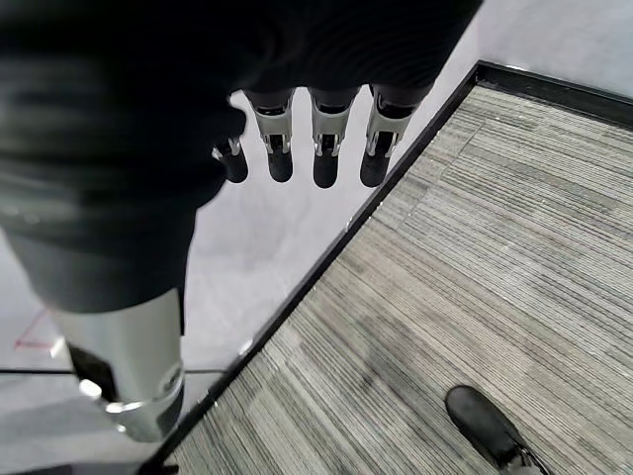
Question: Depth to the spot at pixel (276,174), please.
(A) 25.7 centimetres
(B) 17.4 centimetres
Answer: B

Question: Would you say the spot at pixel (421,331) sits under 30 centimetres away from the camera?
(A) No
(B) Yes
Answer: A

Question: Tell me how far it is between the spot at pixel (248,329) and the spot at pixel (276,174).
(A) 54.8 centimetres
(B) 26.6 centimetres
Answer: A

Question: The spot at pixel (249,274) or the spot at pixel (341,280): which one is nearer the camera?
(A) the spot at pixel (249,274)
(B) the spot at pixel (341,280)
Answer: A

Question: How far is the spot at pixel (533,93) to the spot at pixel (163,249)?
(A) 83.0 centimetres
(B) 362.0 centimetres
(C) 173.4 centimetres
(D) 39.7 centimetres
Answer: A

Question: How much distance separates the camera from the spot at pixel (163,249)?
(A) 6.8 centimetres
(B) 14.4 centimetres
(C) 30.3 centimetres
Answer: A

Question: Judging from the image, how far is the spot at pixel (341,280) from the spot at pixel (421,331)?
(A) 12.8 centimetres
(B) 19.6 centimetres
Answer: B

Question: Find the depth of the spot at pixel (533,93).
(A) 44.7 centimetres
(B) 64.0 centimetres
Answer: B

